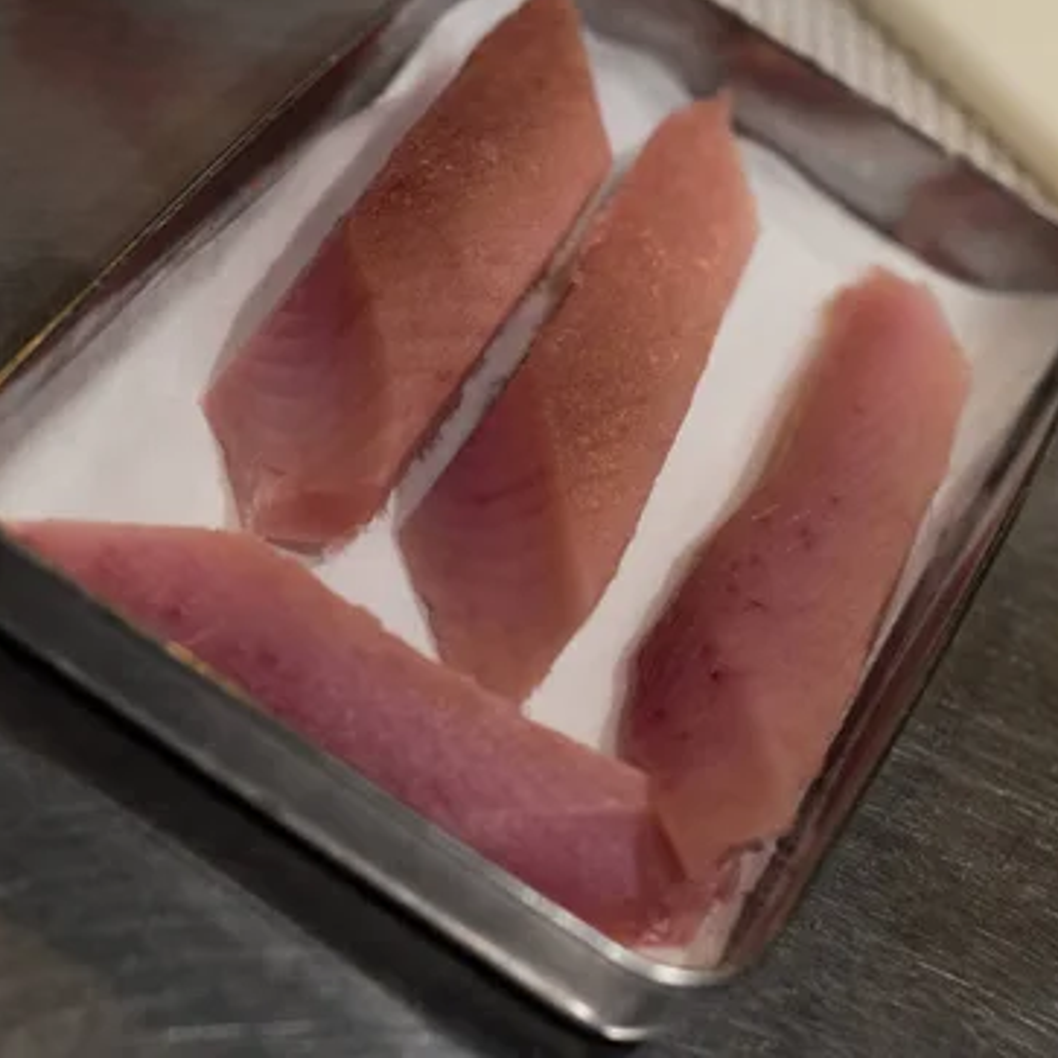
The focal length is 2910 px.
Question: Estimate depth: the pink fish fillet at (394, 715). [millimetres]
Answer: Roughly 683 millimetres.

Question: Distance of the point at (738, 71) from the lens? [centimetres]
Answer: Roughly 85.9 centimetres.

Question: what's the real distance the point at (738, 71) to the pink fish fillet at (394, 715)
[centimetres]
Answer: Roughly 26.6 centimetres.

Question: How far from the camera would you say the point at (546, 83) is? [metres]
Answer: Roughly 0.817 metres.

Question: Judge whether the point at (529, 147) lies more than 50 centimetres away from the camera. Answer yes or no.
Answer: Yes.

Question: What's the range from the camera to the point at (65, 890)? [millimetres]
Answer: Roughly 678 millimetres.

